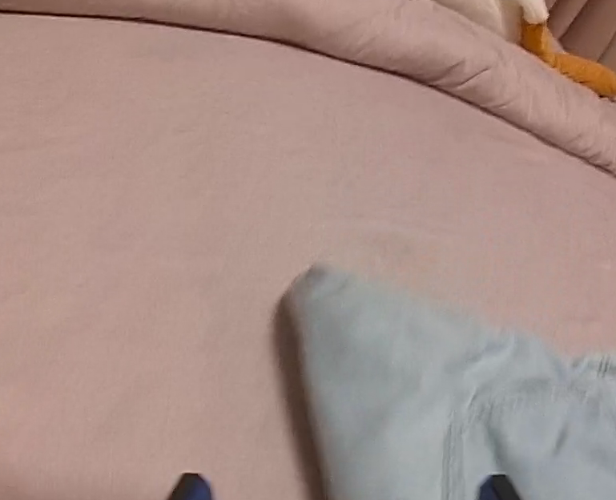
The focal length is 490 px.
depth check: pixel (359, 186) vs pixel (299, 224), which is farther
pixel (359, 186)
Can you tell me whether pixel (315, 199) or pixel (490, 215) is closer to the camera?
pixel (315, 199)
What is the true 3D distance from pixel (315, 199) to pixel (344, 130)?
10.8 cm
